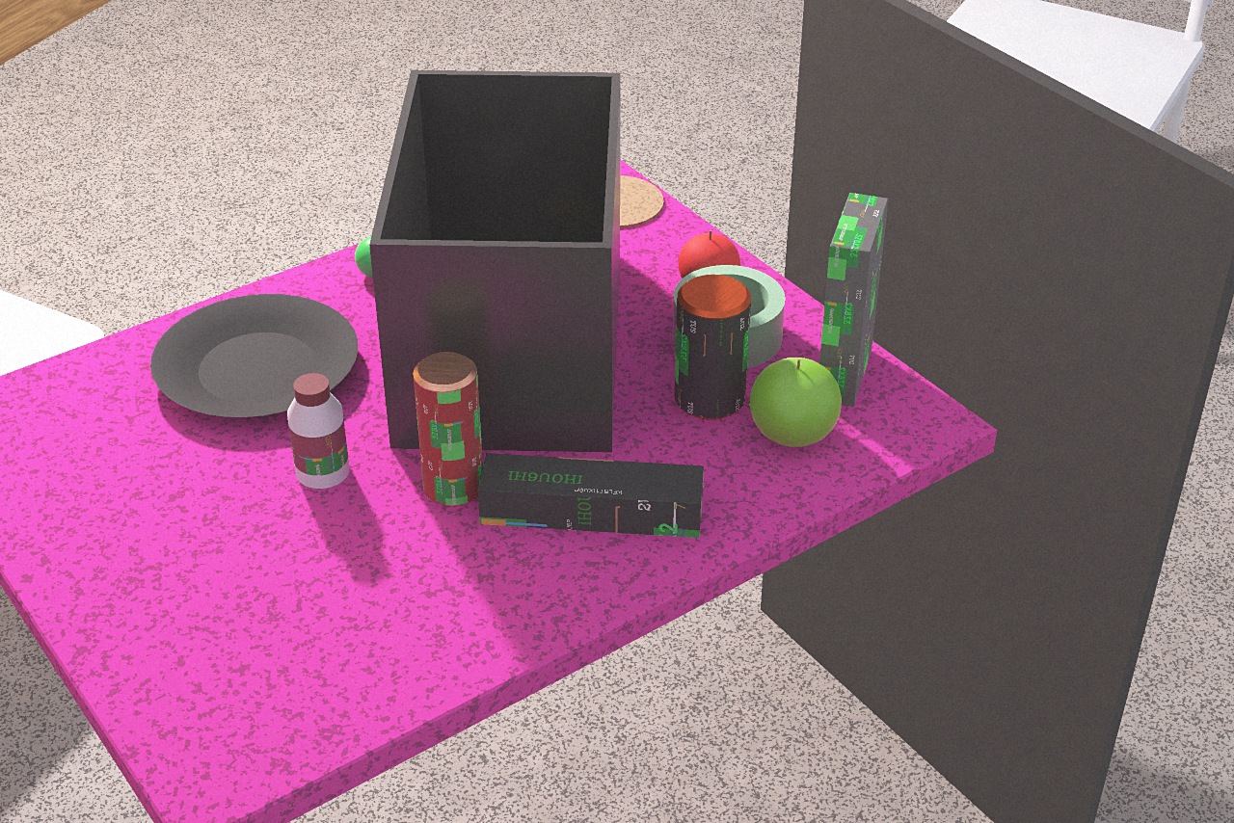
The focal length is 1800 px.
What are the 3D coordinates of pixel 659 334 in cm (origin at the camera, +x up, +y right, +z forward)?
(7.5, 4.2, 175.5)

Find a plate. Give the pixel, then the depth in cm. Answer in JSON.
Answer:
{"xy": [252, 354], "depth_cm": 172.3}

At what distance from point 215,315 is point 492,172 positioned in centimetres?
30.5

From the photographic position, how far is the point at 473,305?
1.518 m

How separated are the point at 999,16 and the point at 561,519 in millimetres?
2058

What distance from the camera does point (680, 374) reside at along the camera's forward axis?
1636 millimetres

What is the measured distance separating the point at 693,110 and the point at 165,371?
2403 mm

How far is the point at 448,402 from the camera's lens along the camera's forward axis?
1482 millimetres

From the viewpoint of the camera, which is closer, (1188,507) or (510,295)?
(510,295)

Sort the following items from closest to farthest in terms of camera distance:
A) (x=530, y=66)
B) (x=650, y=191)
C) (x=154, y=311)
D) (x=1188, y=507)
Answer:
(x=650, y=191), (x=1188, y=507), (x=154, y=311), (x=530, y=66)

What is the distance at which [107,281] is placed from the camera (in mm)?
3415

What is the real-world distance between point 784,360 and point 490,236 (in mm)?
378

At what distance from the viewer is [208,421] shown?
165.0 centimetres

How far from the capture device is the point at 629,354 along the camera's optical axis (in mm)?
1731

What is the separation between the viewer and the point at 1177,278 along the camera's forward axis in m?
1.785

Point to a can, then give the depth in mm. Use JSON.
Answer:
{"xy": [448, 427], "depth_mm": 1499}

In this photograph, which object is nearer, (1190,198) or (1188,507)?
(1190,198)

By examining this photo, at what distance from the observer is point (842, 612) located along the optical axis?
2544 mm

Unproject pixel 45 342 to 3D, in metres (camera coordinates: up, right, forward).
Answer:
(0.096, -0.793, 2.495)
